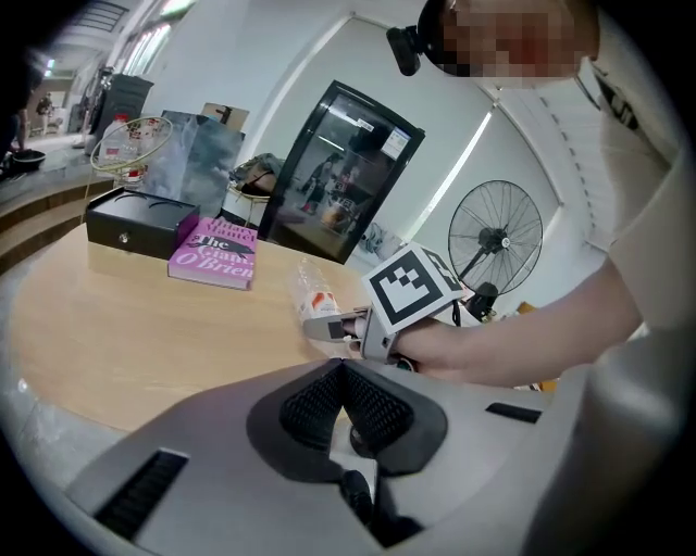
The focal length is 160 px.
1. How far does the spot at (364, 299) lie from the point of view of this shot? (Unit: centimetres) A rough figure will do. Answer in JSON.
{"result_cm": 55}
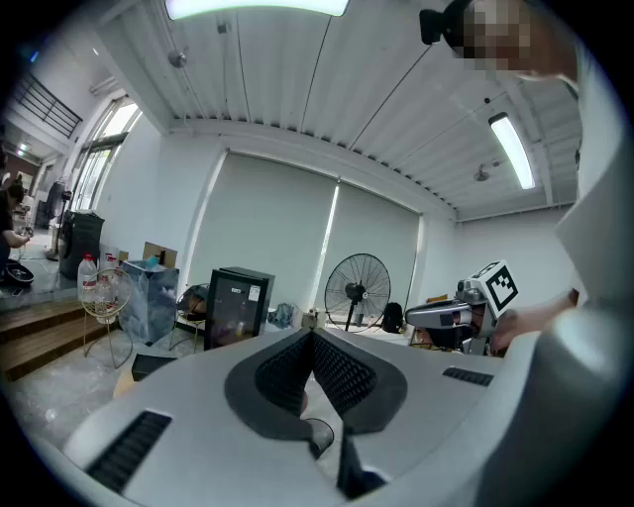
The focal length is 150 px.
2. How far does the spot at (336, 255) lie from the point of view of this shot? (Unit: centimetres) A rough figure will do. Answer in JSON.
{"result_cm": 214}
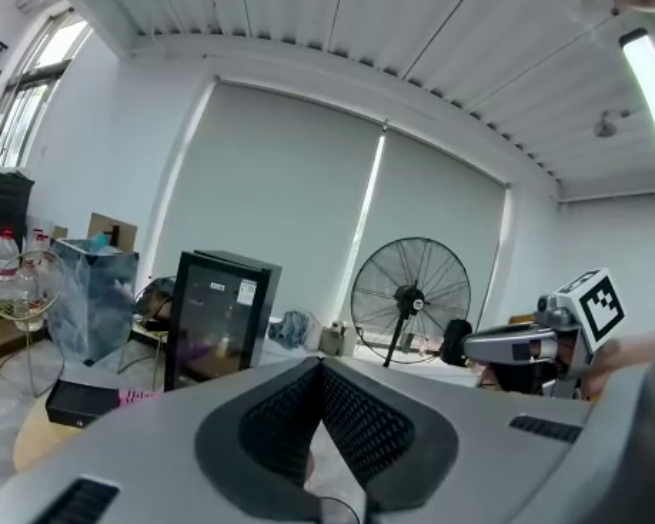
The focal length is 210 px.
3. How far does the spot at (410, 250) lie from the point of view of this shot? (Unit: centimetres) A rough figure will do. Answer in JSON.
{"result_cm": 129}
